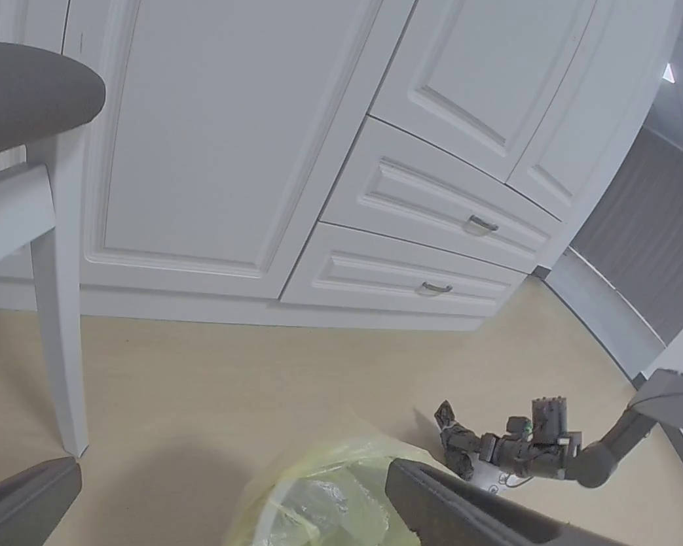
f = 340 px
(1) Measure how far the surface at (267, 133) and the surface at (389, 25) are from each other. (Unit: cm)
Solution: 22.3 cm
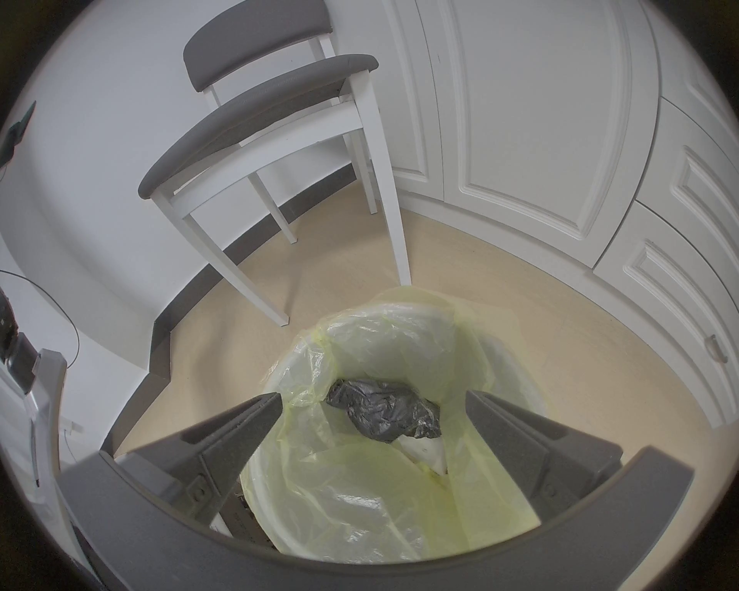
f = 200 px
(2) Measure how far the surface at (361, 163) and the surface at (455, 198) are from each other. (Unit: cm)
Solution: 30.8 cm
